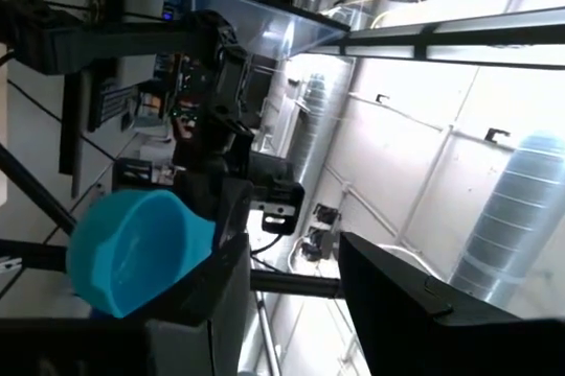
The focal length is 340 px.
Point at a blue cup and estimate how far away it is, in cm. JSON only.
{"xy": [142, 239], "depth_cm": 17.5}
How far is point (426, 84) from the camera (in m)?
2.952
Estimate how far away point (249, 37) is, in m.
1.171
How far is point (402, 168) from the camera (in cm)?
309.6
